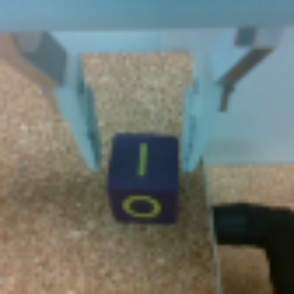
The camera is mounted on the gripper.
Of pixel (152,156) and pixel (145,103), pixel (152,156) is higher.
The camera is 7 inches above the table.
